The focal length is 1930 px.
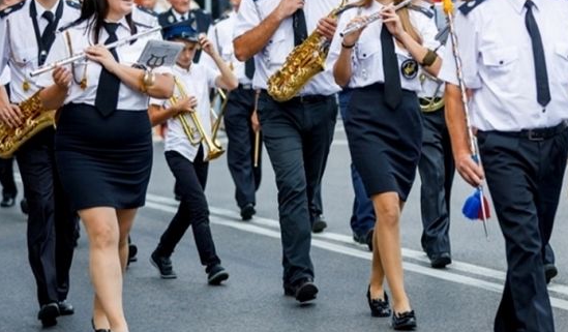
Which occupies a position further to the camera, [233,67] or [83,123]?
[233,67]

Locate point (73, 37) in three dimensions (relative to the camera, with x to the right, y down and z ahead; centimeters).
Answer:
(-104, -64, 957)

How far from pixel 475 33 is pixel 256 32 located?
277 cm

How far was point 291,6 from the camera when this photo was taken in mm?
11030

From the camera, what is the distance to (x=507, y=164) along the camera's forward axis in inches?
337

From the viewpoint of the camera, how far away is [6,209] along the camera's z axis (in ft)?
57.0

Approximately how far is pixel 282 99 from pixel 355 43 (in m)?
0.98

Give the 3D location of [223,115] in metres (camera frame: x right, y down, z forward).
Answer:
(-0.52, -0.44, 16.62)

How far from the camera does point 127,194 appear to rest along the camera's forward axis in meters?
9.62

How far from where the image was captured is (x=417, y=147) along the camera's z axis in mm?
10401

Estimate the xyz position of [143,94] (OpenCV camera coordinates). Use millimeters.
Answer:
(-698, -354, 9558)

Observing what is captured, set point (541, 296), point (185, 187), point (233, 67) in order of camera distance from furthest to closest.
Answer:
point (233, 67), point (185, 187), point (541, 296)

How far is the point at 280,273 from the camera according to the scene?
12.3 m

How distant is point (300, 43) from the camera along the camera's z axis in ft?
36.4

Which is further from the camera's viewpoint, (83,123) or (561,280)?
(561,280)

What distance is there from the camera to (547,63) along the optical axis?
28.0 feet

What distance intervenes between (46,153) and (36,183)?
18 cm

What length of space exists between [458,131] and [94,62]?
1.90 metres

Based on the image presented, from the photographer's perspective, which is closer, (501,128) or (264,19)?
(501,128)

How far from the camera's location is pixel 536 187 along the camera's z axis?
863cm

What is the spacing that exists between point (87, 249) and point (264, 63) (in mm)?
3447

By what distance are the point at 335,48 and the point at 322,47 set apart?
0.28 ft

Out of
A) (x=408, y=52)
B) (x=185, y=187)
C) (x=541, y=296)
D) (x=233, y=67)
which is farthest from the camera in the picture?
(x=233, y=67)
